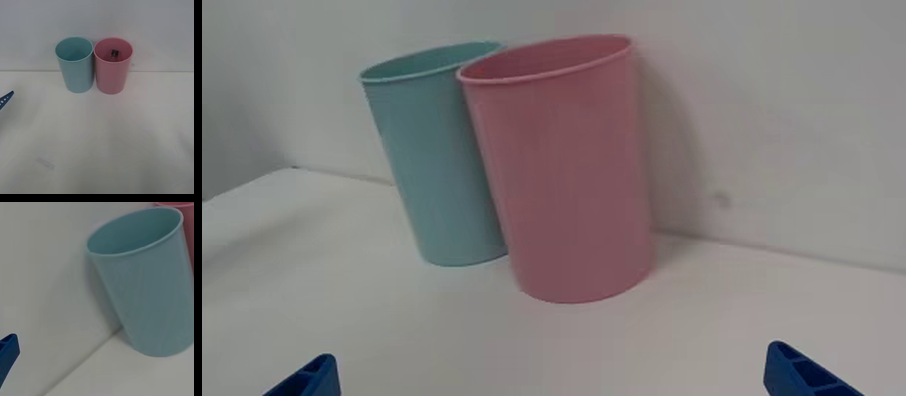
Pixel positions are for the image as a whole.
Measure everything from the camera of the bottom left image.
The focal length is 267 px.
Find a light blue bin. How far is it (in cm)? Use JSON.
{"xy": [150, 283], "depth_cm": 39.5}
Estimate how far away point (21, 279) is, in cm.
41.9
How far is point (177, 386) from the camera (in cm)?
41.8
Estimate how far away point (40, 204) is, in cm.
41.2
